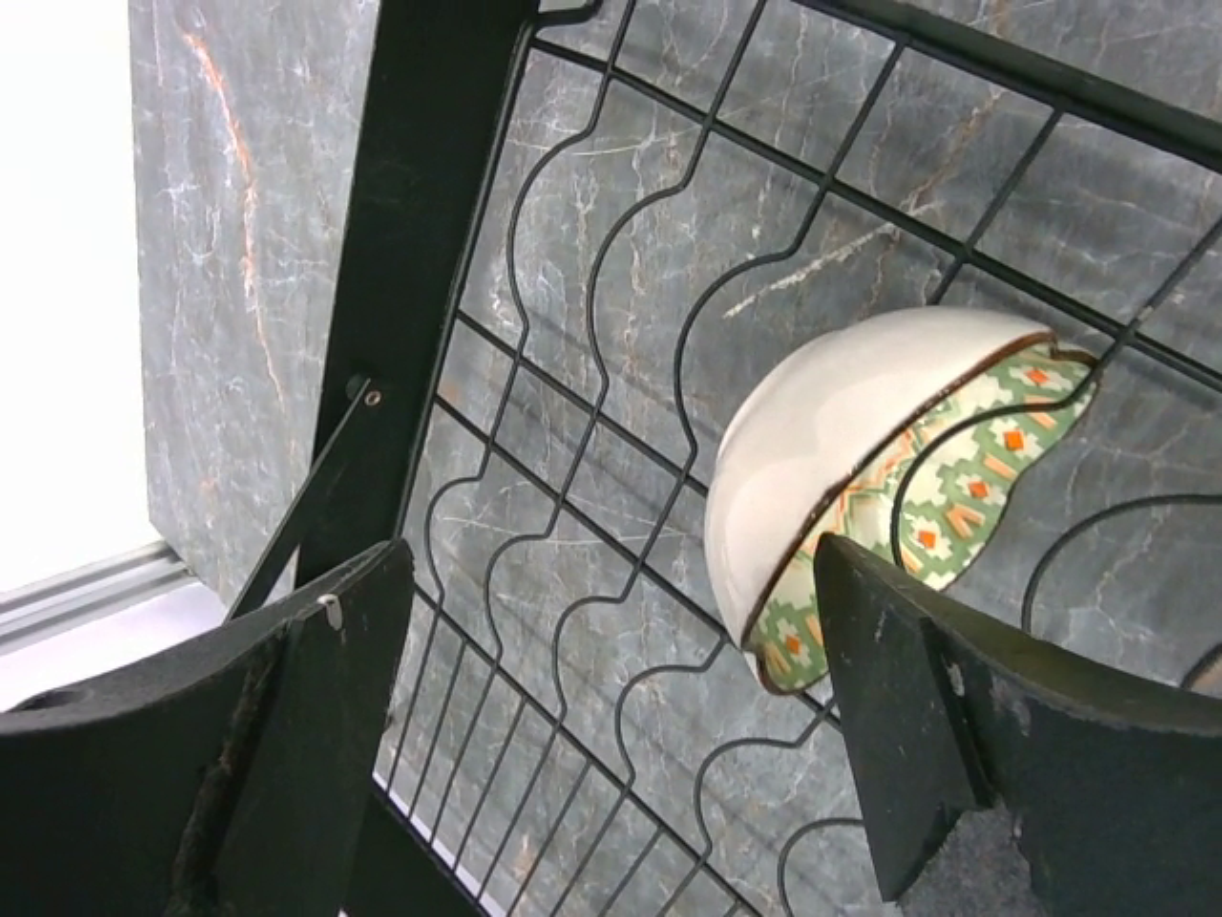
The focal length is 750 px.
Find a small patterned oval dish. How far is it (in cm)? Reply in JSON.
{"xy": [816, 453], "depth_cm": 12.9}
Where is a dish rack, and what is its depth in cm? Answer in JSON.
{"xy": [613, 211], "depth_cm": 23.8}
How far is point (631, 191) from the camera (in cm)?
23.2
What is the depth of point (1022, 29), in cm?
16.4
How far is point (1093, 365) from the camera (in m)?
0.153
